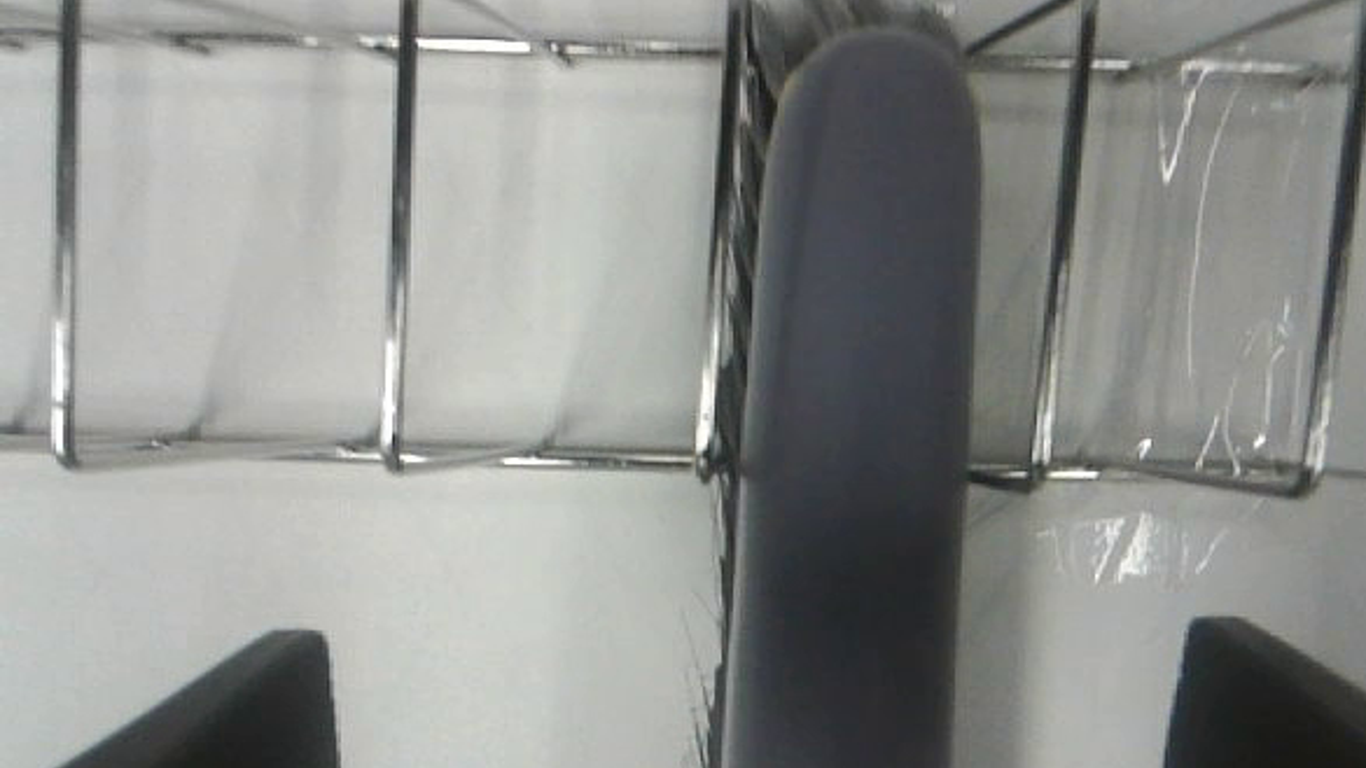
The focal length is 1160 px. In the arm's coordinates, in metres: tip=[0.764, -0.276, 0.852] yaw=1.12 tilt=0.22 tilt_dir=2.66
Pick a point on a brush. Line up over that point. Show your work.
Brush: at (841, 470)
Spot straight below the gripper: (743, 639)
Offset right in the image ≈ 0.011 m
Offset up in the image ≈ 0.021 m
Image right, in the arm's axes = (cos(yaw), sin(yaw)) = (cos(1.12), sin(1.12)) = (0.436, 0.900)
Image up, in the arm's axes = (-sin(yaw), cos(yaw)) = (-0.900, 0.436)
Move = offset right × image right + offset up × image up = 0.011 × (0.436, 0.900) + 0.021 × (-0.900, 0.436) = (-0.014, 0.019) m
Target = tip + move = (0.764, -0.276) + (-0.014, 0.019) = (0.750, -0.257) m
Length of the move = √((-0.014)² + 0.019²) = 0.024 m
Lined up before moving (within 0.02 m)? 0.024 ≥ 0.02, so no
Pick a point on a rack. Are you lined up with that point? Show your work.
Rack: at (400, 211)
Spot straight below the gripper: (743, 639)
Offset right in the image ≈ -0.070 m
Offset up in the image ≈ 0.052 m
Image right, in the arm's axes = (cos(yaw), sin(yaw)) = (cos(1.12), sin(1.12)) = (0.436, 0.900)
Image up, in the arm's axes = (-sin(yaw), cos(yaw)) = (-0.900, 0.436)
Move = offset right × image right + offset up × image up = -0.070 × (0.436, 0.900) + 0.052 × (-0.900, 0.436) = (-0.077, -0.040) m
Target = tip + move = (0.764, -0.276) + (-0.077, -0.040) = (0.687, -0.316) m
Length of the move = √((-0.077)² + (-0.040)²) = 0.087 m
Lined up (within 0.02 m)? 0.087 ≥ 0.02, so no
